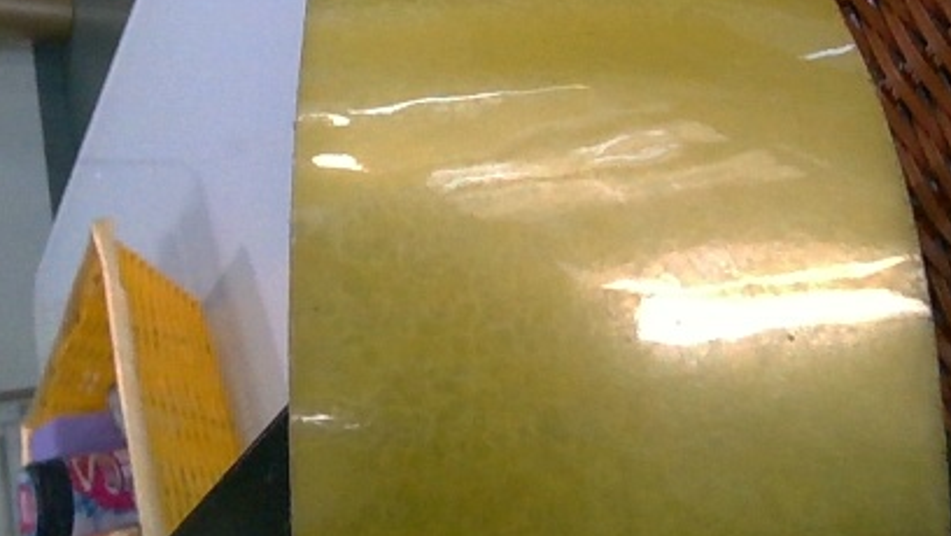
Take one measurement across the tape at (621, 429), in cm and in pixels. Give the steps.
Actual size ~ 4.9 cm
Opposite edges: (292, 314), (928, 314)
Size in pixels = 928 - 292 = 636 px
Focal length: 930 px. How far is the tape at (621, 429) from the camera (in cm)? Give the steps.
Distance = focal length * actual size / size in pixels = 930 * 4.9 / 636 = 7.2 cm
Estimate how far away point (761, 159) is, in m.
0.075
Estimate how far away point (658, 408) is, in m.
0.068
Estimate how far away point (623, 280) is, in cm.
7.0
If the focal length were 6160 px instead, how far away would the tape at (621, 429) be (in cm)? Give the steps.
Distance = focal length * actual size / size in pixels = 6160 * 4.9 / 636 = 47.5 cm
